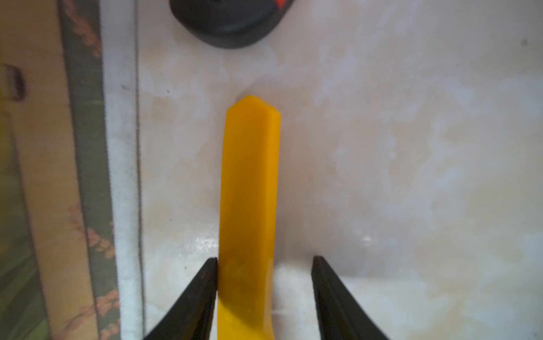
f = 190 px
How far should I advance the hand so its fingertips are level with the yellow cutter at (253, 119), in inches?
Answer:
0.5
Looking through the gripper camera, what's the vertical distance between the gripper's aim line and the yellow cutter, in inches? Count up as positive.
Answer:
2.7
